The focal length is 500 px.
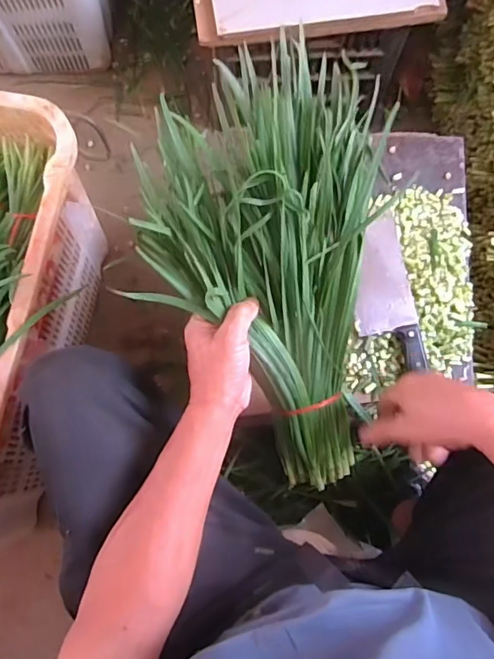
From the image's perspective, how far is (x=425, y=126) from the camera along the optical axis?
1105 mm

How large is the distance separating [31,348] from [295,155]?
43.8cm

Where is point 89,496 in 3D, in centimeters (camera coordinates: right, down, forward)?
(-14.8, 15.7, 46.0)

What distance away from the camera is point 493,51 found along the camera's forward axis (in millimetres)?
844

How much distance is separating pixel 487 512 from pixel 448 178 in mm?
480

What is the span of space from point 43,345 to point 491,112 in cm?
82.4

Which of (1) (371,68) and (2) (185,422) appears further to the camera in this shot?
(1) (371,68)

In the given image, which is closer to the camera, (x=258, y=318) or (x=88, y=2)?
(x=258, y=318)

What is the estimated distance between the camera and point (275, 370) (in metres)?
0.528

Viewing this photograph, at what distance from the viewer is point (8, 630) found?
802 mm

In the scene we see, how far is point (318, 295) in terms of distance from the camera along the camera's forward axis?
515 millimetres

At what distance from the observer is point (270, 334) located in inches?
20.49

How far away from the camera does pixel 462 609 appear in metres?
0.423

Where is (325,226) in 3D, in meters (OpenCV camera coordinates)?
(0.077, -0.100, 0.498)

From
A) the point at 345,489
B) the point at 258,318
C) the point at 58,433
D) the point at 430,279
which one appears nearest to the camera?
the point at 58,433

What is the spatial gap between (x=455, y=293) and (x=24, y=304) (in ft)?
1.865

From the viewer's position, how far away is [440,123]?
105.1cm

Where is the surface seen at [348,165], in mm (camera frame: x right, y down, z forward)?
(98, -157, 494)

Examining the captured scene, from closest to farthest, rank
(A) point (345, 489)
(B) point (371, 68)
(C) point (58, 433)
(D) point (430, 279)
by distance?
(C) point (58, 433) → (D) point (430, 279) → (A) point (345, 489) → (B) point (371, 68)

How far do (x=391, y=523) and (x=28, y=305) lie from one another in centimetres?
60.7

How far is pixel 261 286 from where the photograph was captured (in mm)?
511

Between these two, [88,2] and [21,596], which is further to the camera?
[88,2]

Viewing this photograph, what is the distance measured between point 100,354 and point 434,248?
48.1cm
